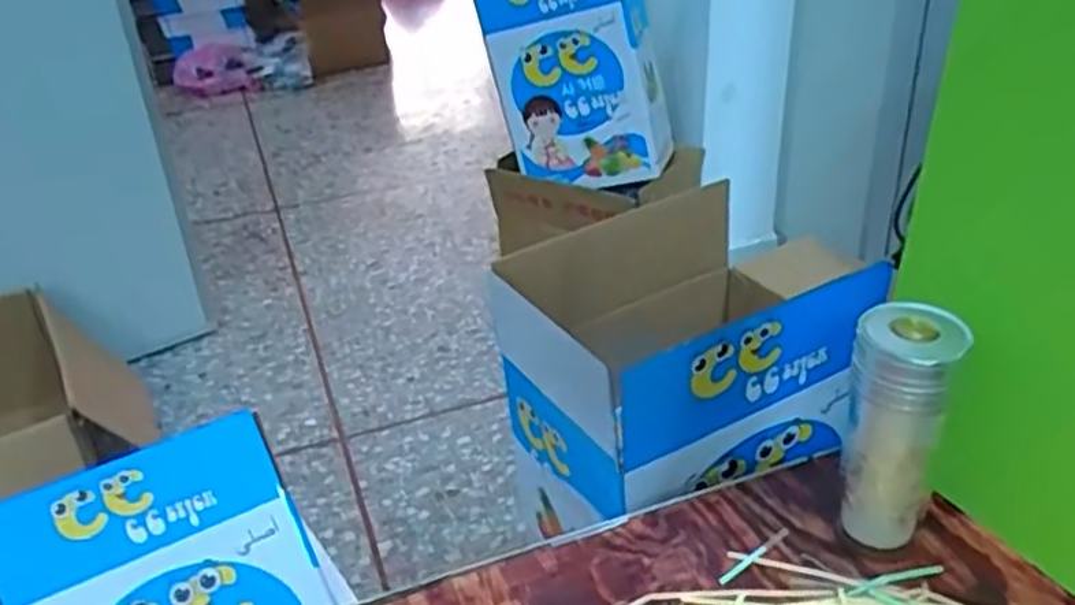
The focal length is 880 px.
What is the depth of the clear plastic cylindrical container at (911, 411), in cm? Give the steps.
Opposite edges: (923, 303), (856, 542)
True span ≈ 17.5 cm
Span in the image = √((923 − 856)² + (542 − 303)²) = 248 px
Depth = focal length × true span / span in the image = 880 × 17.5 / 248 = 62.1 cm
